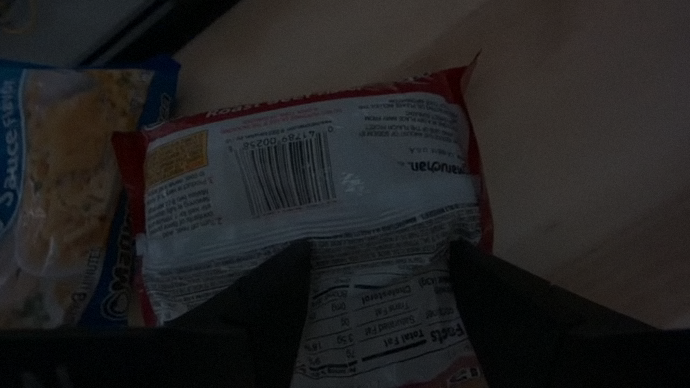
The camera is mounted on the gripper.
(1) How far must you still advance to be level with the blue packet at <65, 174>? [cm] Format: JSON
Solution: {"value_cm": 4.4}
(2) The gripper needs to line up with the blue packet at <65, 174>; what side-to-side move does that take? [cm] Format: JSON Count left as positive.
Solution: {"left_cm": 13.0}
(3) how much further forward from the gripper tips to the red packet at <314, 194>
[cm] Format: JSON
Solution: {"value_cm": 0.5}
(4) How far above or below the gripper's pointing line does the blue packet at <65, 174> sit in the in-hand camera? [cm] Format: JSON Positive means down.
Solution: {"down_cm": -1.5}
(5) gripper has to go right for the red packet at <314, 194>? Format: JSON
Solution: {"value": false}
